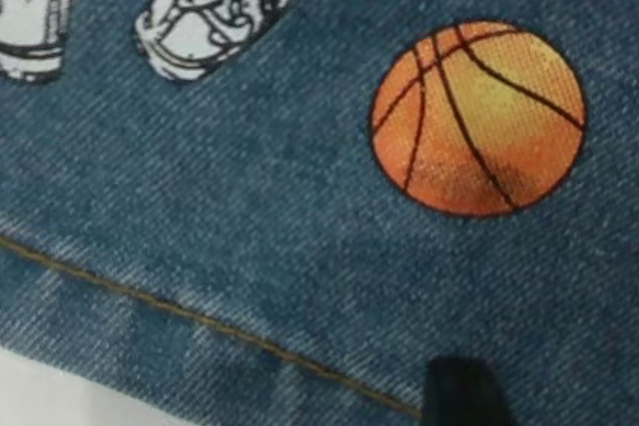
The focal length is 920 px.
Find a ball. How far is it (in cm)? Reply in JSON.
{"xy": [478, 109], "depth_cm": 12.8}
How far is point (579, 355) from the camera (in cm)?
13.5
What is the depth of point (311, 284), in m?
0.138
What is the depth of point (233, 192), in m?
0.135
